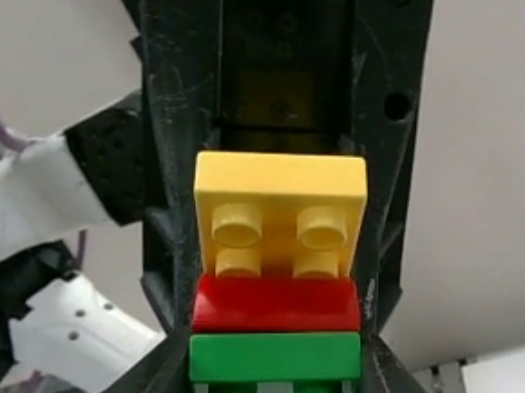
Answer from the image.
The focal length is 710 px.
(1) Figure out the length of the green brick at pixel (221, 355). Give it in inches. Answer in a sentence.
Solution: From one end to the other, the green brick at pixel (221, 355) is roughly 1.2 in.
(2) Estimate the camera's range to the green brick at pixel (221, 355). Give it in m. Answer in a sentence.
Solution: The camera sees the green brick at pixel (221, 355) at a depth of 0.131 m.
